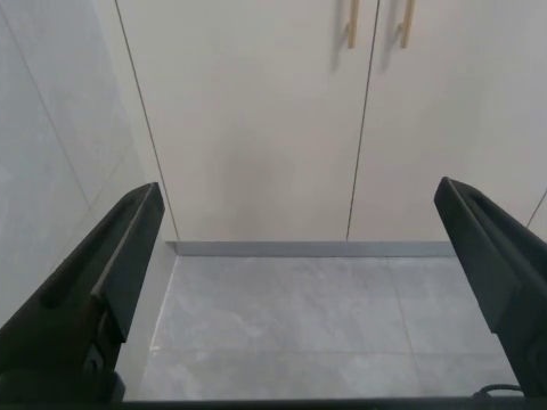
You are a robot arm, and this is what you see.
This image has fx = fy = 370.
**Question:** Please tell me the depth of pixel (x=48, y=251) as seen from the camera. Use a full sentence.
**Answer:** Relative to the camera, pixel (x=48, y=251) sits at a depth of 18.5 inches.

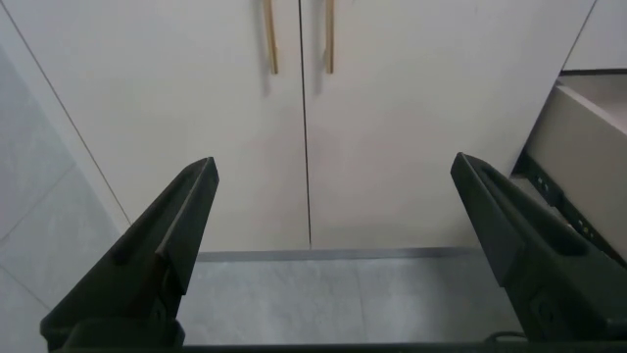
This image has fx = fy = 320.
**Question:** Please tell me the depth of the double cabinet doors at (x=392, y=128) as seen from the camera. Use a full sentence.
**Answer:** Relative to the camera, the double cabinet doors at (x=392, y=128) sits at a depth of 21.5 inches.

